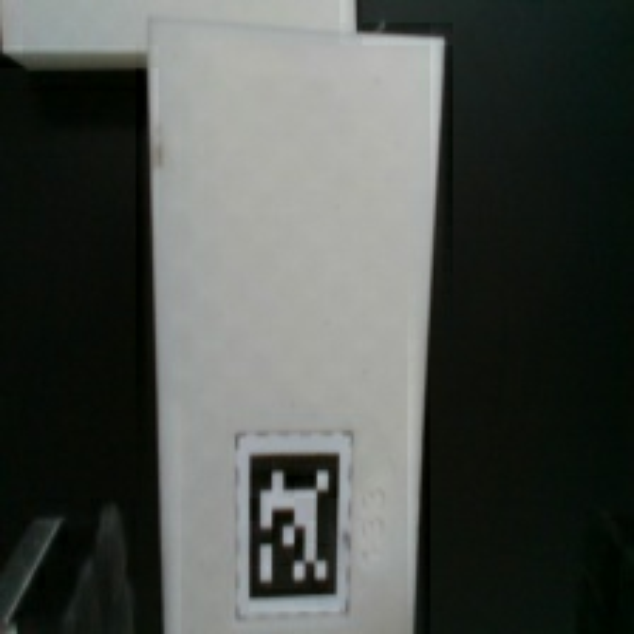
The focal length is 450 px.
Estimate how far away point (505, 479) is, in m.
0.311
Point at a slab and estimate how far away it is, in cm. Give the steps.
Position in the image: (298, 284)
Endpoints: (157, 318), (428, 318)
Span in pixels = 428 − 157 = 271 px
Actual span ≈ 5.5 cm
Depth = focal length × actual span ÷ span in pixels = 450 × 5.5 ÷ 271 = 9.1 cm
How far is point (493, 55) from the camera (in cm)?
28.5
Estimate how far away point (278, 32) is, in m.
0.083
